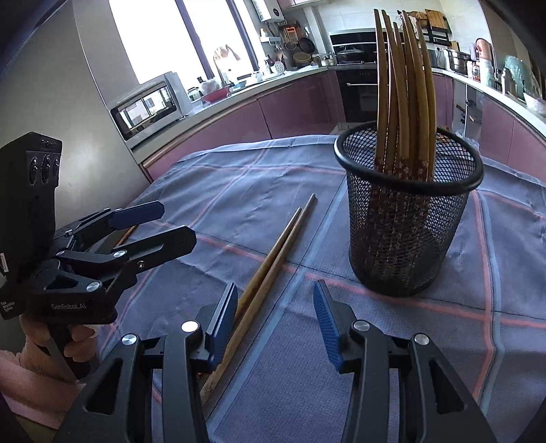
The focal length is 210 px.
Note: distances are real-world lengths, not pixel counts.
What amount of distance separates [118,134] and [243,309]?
57.6 centimetres

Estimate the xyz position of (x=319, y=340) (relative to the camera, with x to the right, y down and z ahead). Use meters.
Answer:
(0.031, 0.071, 0.127)

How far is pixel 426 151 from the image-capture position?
0.097m

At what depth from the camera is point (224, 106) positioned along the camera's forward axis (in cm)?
79.3

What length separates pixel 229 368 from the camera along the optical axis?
0.128 metres

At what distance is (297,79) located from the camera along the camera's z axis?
1257 mm

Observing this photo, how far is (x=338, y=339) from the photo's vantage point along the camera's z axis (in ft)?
0.234

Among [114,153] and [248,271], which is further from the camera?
[114,153]

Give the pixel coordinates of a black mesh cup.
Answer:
[406, 232]

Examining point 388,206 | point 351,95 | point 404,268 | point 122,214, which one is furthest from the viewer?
point 351,95

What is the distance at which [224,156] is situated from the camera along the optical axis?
0.398 m

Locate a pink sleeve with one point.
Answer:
(40,387)

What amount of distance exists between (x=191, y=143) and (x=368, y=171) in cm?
79.4

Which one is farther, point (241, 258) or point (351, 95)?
point (351, 95)

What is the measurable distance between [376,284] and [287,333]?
7.2 centimetres

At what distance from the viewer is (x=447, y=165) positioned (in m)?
0.097

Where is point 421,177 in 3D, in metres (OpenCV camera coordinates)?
(0.091, -0.036, 0.102)

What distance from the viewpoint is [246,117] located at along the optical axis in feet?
3.019

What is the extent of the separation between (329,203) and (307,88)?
1.723 meters
